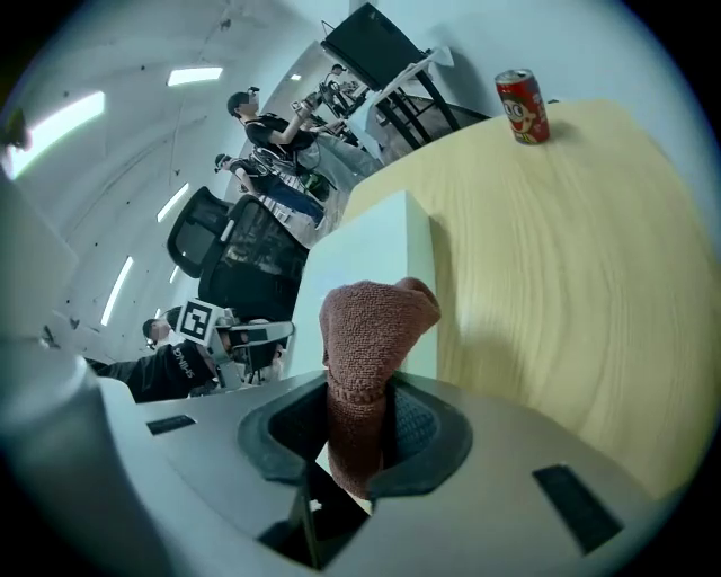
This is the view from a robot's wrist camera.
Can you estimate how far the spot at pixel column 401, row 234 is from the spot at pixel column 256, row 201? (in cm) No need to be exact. 78 cm
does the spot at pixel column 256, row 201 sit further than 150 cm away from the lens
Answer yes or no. no
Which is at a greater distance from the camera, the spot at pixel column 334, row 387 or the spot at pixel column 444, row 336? the spot at pixel column 444, row 336
